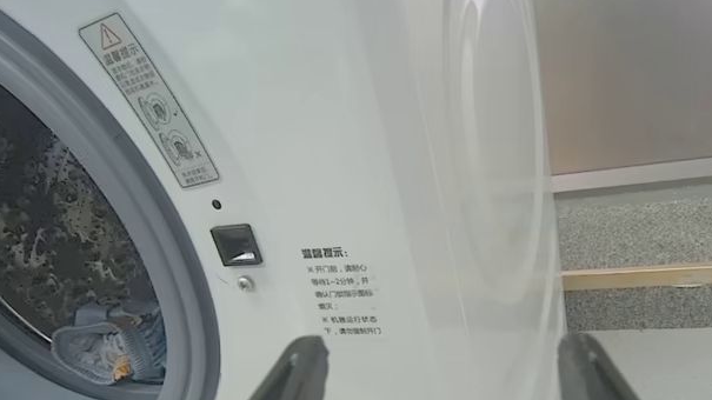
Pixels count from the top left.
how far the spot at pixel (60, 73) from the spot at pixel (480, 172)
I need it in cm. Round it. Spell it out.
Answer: Twenty-three centimetres
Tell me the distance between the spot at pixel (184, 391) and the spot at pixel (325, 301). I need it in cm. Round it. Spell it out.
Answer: Fifteen centimetres
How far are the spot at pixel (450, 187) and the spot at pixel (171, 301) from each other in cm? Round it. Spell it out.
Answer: Seventeen centimetres
